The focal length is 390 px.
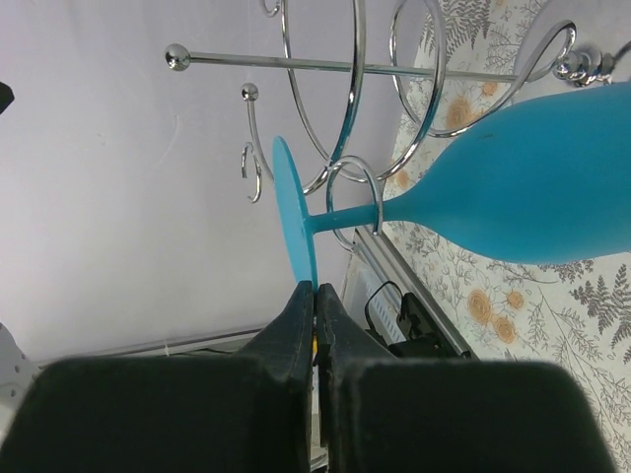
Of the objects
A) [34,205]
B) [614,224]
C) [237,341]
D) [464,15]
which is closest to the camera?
[614,224]

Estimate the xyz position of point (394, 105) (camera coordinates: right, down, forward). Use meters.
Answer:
(0.113, -0.202, 0.575)

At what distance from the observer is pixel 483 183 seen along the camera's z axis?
15.0cm

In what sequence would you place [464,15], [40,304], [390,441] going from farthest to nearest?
[40,304] → [464,15] → [390,441]

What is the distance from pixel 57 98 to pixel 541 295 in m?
0.59

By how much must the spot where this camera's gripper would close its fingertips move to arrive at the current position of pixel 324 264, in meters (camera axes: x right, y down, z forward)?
(0.013, 0.030, 0.645)

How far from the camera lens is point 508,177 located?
14.6cm

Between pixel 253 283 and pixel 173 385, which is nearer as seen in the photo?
pixel 173 385

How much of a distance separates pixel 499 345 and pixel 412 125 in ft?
1.01

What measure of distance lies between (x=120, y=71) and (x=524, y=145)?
1.629ft

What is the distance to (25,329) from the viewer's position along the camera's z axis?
0.67m

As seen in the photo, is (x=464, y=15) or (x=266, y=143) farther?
(x=266, y=143)

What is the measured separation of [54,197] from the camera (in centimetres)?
54.5

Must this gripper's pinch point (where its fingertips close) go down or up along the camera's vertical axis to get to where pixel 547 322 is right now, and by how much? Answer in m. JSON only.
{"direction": "down", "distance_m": 0.058}

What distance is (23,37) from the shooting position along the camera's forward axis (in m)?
0.43

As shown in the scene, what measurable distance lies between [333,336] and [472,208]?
9.3cm

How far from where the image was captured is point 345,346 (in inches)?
3.29

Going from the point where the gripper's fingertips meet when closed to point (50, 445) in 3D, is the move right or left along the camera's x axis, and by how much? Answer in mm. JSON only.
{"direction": "left", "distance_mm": 20}

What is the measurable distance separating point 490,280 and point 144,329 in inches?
24.95

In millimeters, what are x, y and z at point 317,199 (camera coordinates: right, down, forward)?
(-2, -74, 688)

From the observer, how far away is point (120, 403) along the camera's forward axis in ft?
0.10

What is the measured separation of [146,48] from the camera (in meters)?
0.47

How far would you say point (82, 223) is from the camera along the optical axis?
58.1 cm

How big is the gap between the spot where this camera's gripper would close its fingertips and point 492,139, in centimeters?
9.2

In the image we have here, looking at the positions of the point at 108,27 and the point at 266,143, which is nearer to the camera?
the point at 108,27

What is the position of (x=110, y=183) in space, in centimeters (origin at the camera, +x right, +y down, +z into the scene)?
(-30.2, -8.3, 55.7)

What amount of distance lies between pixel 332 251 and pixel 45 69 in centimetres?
52.9
